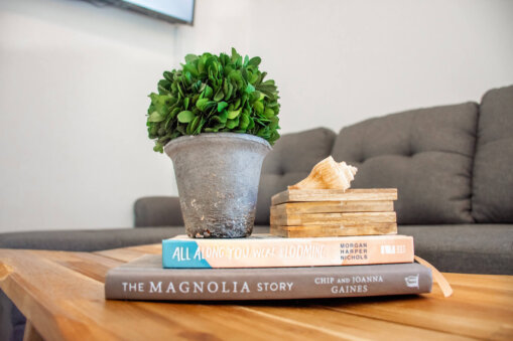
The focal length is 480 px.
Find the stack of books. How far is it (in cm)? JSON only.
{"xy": [271, 268], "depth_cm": 33.0}
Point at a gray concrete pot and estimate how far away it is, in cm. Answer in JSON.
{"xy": [218, 182], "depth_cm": 39.7}
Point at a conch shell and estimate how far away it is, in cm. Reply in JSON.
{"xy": [328, 176], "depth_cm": 40.5}
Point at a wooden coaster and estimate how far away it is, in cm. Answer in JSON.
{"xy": [335, 230], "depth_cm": 37.2}
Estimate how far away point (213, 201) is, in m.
0.397
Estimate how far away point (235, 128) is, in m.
0.405
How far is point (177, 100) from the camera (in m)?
0.405
